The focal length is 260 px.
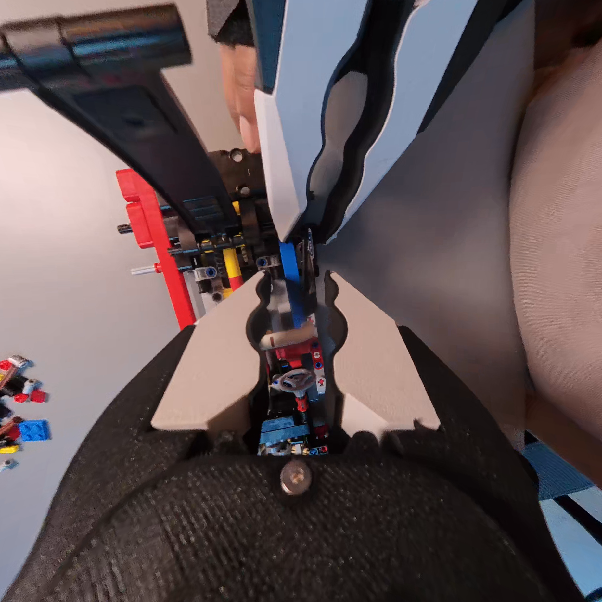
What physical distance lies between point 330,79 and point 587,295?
192 mm

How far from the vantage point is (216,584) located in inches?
1.52

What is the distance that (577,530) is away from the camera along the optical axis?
4.228ft

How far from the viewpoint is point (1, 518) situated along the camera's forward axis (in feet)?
0.713

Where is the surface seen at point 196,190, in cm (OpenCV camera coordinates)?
(-4.0, -4.2, 9.8)

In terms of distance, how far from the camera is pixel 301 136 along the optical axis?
3.74 inches

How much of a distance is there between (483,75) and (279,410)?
0.854ft

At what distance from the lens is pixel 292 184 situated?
0.352 feet

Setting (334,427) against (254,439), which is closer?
(254,439)

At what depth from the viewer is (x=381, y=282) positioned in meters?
0.202

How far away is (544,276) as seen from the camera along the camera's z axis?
0.581ft

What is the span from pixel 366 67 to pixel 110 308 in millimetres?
210

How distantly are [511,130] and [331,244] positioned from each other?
0.149 m

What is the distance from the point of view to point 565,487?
1.137 ft

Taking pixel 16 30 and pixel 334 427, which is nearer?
pixel 16 30

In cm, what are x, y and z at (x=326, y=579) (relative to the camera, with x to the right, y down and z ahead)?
(0.4, 4.1, 3.9)

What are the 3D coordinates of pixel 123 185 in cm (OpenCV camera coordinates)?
(-8.7, -5.6, 12.7)

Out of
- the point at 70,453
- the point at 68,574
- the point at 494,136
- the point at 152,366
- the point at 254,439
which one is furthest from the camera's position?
the point at 70,453

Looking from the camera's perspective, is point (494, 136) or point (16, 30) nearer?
point (16, 30)

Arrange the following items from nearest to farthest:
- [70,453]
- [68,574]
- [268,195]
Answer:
[68,574], [268,195], [70,453]

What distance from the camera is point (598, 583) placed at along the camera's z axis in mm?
1401

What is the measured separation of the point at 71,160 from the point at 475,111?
271mm

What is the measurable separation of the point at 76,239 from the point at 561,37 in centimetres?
35.6
